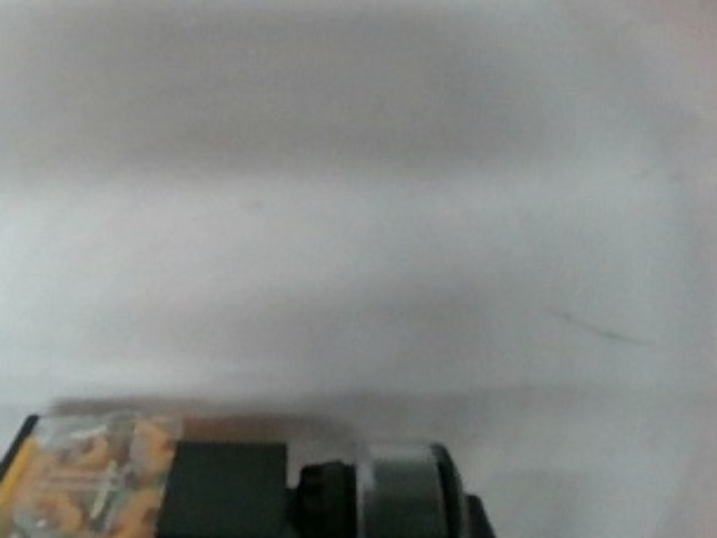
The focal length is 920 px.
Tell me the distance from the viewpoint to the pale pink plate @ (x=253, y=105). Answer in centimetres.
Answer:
Roughly 13 centimetres.
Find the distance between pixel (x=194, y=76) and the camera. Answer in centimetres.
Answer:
Roughly 13 centimetres.
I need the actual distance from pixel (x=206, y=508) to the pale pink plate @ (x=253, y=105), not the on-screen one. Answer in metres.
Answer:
Roughly 0.06 metres.
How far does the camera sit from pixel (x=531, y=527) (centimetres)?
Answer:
Roughly 16 centimetres.
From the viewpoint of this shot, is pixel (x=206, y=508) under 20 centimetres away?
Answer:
Yes.
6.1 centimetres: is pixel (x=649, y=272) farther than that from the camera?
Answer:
Yes.
